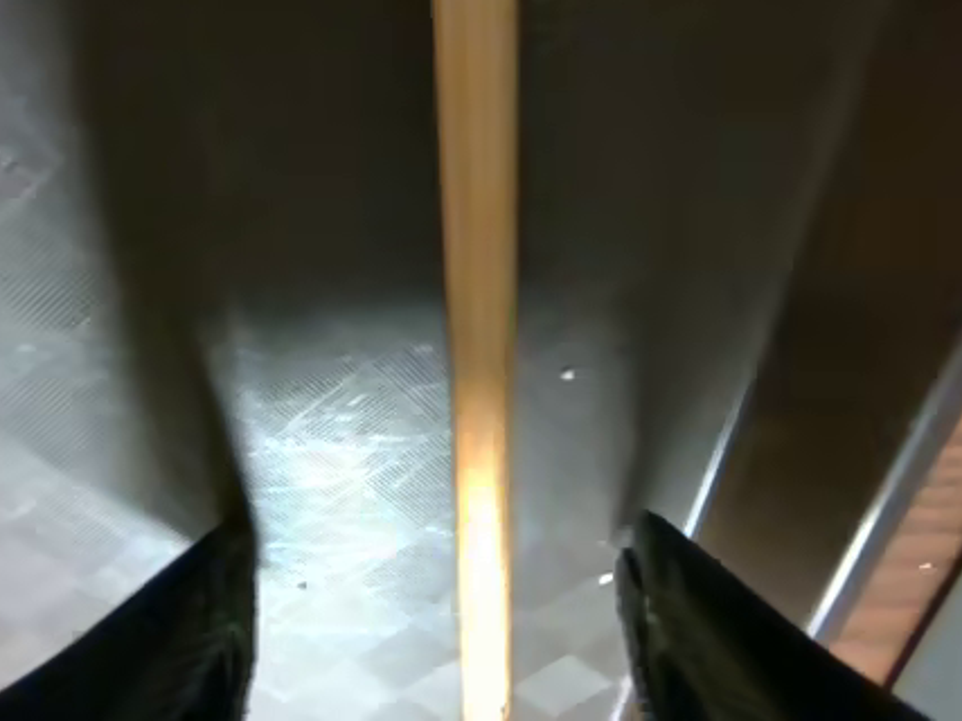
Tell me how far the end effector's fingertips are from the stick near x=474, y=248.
About 1.8 inches
